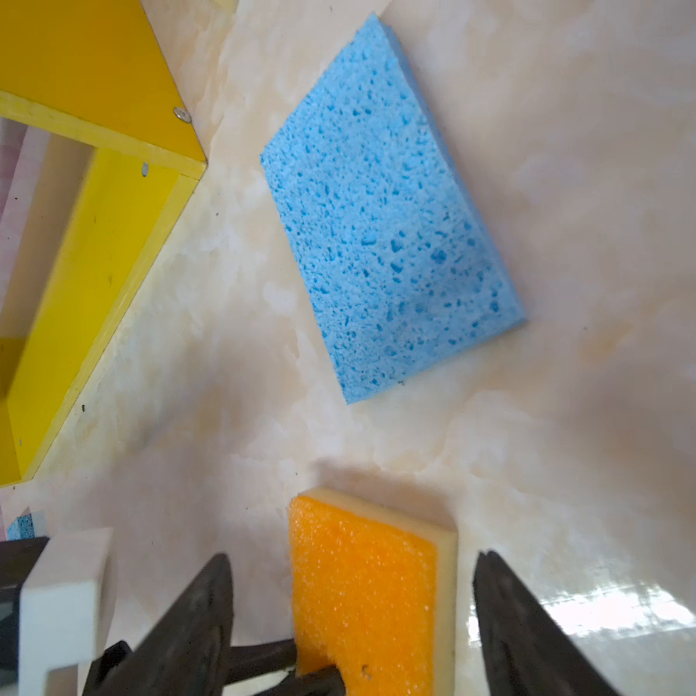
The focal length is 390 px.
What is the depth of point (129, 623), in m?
0.340
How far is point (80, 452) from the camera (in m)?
0.396
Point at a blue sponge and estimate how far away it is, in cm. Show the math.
Position in the image: (388, 223)
Opposite edges: (311, 91), (439, 361)
Apparent size = sqrt((439 - 311)^2 + (361 - 91)^2) = 299 px
True size ≈ 11.8 cm
Distance from the camera = focal length * true size / apparent size = 390 * 11.8 / 299 = 15.4 cm
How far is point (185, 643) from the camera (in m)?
0.068
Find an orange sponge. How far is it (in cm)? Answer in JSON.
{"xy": [364, 600], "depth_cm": 15.0}
